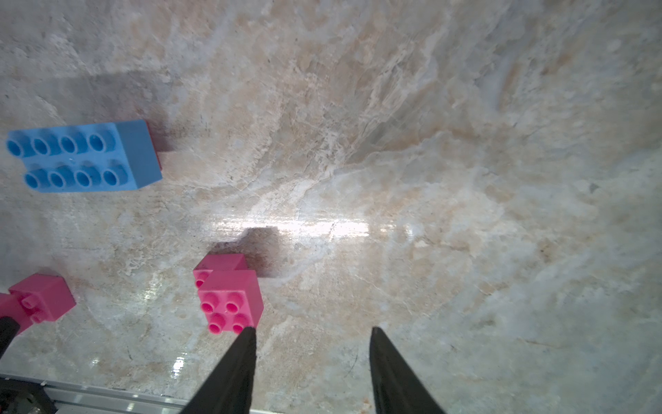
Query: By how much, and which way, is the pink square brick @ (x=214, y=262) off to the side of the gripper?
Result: Left by 0.075 metres.
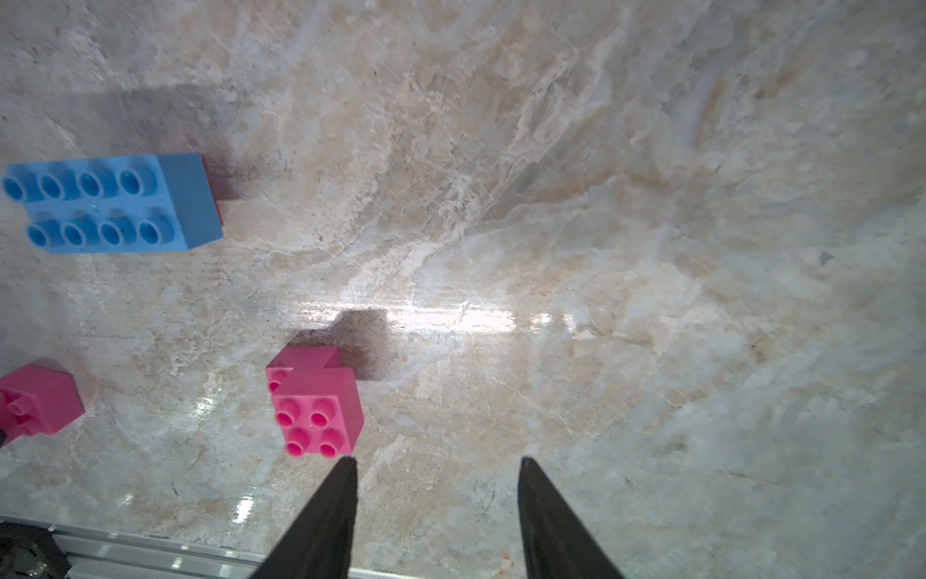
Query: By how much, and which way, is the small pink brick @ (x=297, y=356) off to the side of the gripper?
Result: Left by 0.077 metres.
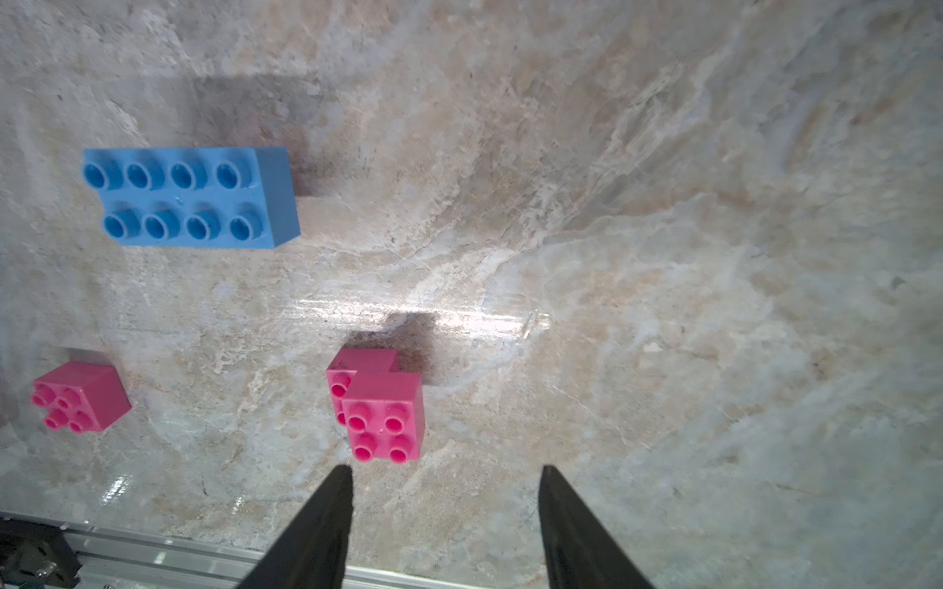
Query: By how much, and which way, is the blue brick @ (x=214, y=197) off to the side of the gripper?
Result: Left by 0.082 metres.
